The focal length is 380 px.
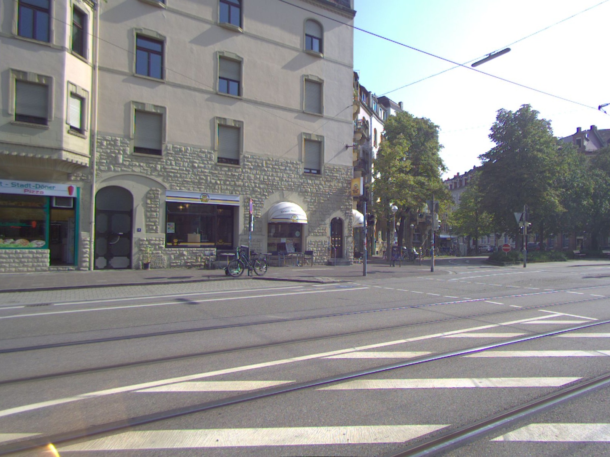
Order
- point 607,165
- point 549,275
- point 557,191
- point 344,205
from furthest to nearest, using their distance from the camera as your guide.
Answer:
point 607,165 > point 557,191 > point 344,205 > point 549,275

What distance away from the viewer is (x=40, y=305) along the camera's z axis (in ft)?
30.4

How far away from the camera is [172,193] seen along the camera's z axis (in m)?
18.1

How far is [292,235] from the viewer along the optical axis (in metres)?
21.7

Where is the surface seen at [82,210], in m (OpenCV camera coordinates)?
(-9.36, -0.75, 16.35)

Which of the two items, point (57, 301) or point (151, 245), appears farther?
point (151, 245)

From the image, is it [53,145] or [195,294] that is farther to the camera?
[53,145]

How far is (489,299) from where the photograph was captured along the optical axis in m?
9.06

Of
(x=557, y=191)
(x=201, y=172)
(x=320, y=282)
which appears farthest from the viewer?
(x=557, y=191)

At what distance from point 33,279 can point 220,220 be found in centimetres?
1252

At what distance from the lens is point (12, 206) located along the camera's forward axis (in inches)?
713

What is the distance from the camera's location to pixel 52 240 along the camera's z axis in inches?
785

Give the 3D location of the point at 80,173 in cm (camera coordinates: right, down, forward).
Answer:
(-944, -221, 1634)

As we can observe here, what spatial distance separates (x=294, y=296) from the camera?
10.2 metres

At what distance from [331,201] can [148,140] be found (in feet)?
33.8

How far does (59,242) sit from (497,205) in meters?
36.3

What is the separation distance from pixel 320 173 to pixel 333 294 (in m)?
12.9

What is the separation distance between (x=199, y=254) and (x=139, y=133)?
604 centimetres

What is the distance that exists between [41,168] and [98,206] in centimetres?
243

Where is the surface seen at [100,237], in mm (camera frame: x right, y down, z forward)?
(-8925, 388, 16939)

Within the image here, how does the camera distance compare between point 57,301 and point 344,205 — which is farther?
point 344,205

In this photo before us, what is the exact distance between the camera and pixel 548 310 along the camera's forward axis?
7.44 meters

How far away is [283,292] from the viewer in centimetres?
1090
